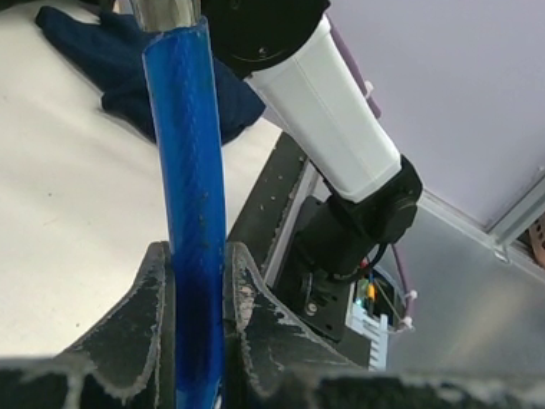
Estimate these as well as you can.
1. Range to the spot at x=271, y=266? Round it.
~21 in.
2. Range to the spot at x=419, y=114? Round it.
~31 in.
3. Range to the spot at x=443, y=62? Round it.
~29 in.
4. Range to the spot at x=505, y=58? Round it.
~29 in.
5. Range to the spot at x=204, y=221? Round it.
~4 in.
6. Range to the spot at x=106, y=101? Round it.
~22 in.
